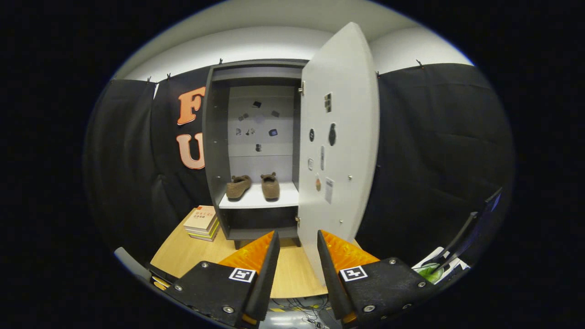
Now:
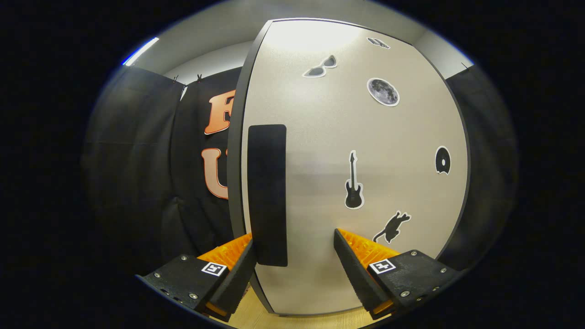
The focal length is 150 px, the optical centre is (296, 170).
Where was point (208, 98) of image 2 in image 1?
[177, 95]
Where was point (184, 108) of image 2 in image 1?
[158, 103]
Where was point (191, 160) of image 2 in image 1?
[168, 144]
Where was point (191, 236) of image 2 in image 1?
[173, 204]
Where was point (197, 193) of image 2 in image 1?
[175, 169]
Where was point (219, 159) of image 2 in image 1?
[190, 142]
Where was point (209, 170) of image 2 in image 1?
[183, 150]
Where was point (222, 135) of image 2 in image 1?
[191, 124]
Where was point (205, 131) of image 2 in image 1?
[178, 122]
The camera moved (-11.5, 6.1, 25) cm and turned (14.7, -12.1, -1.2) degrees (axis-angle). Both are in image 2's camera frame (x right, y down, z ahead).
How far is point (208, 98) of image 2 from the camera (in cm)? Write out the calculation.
Match in image 1: (177, 95)
Lens distortion: too large to triangulate
Depth by eye ~ 71.4 cm
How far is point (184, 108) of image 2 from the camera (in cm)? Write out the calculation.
Match in image 1: (158, 103)
Lens distortion: too large to triangulate
Depth by eye ~ 72.7 cm
